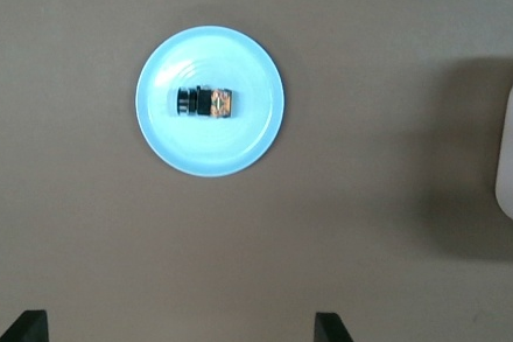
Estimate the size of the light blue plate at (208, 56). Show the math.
True span ≈ 18.5 cm
Opposite edges: (157, 154), (262, 49)
Apparent span = √((262 - 157)² + (154 - 49)²) = 148 px
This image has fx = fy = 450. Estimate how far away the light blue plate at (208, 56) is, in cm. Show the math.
Distance = focal length × true span / apparent span = 450 × 18.5 / 148 = 56.2 cm
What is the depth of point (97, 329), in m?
0.65
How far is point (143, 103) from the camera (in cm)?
57.4
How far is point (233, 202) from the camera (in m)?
0.60
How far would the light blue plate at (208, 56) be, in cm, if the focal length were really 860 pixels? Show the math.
Distance = focal length × true span / apparent span = 860 × 18.5 / 148 = 107.5 cm
